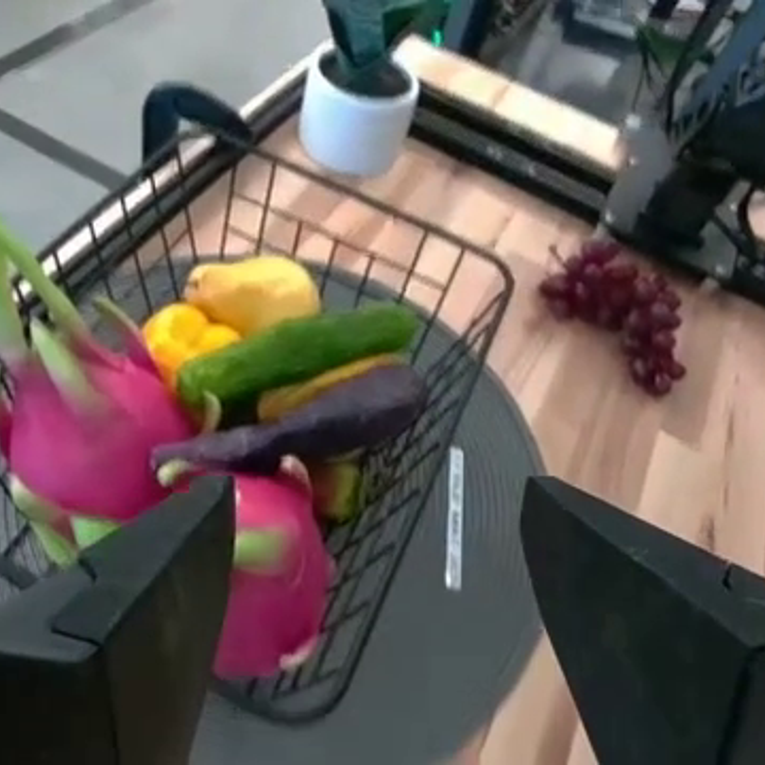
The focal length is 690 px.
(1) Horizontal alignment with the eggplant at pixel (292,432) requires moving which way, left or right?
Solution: left
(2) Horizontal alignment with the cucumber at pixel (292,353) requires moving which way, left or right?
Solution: left
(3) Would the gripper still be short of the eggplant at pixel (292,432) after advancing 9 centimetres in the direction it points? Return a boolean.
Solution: True
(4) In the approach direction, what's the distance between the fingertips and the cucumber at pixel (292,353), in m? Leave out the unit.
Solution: 0.263
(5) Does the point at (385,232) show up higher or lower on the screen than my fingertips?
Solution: Higher
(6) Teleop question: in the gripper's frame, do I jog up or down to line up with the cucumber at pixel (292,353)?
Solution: down
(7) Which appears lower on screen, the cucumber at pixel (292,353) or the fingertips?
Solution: The fingertips
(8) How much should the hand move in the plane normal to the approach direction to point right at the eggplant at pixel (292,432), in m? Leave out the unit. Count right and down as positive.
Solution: (-0.029, 0.080)
